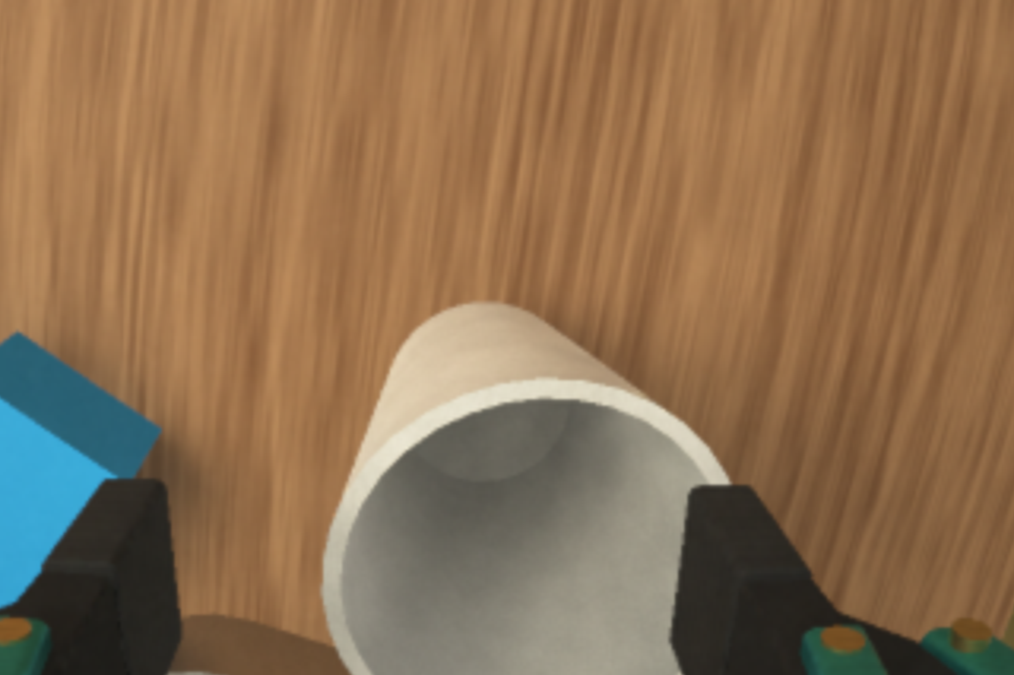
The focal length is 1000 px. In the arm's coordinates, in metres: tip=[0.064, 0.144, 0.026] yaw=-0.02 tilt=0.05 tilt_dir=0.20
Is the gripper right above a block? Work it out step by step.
Block: at (14, 467)
Where the gripper would land: (410, 370)
Gap right in the picture ≈ -0.091 m
Gap up in the picture ≈ -0.019 m
Picture right, in the arm's axes = (cos(yaw), sin(yaw)) = (cos(-0.02), sin(-0.02)) = (1.000, -0.020)
Picture up, in the arm's axes = (-sin(yaw), cos(yaw)) = (0.020, 1.000)
Move = gap right · picture right + gap up · picture up = -0.091 · (1.000, -0.020) + (-0.019) · (0.020, 1.000) = (-0.091, -0.017) m
Target = tip + move = (0.064, 0.144) + (-0.091, -0.017) = (-0.027, 0.127) m
Distance to move = √((-0.091)² + (-0.017)²) = 0.093 m
Lined up (within 0.02 m)? 0.093 ≥ 0.02, so no
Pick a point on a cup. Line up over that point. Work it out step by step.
Cup: at (511, 540)
Where the gripper would land: (410, 370)
Gap right in the picture ≈ 0.024 m
Gap up in the picture ≈ -0.038 m
Picture right, in the arm's axes = (cos(yaw), sin(yaw)) = (cos(-0.02), sin(-0.02)) = (1.000, -0.020)
Picture up, in the arm's axes = (-sin(yaw), cos(yaw)) = (0.020, 1.000)
Move = gap right · picture right + gap up · picture up = 0.024 · (1.000, -0.020) + (-0.038) · (0.020, 1.000) = (0.023, -0.038) m
Target = tip + move = (0.064, 0.144) + (0.023, -0.038) = (0.087, 0.106) m
Distance to move = √(0.023² + (-0.038)²) = 0.044 m
Lined up before the move (within 0.02 m)? 0.044 ≥ 0.02, so no
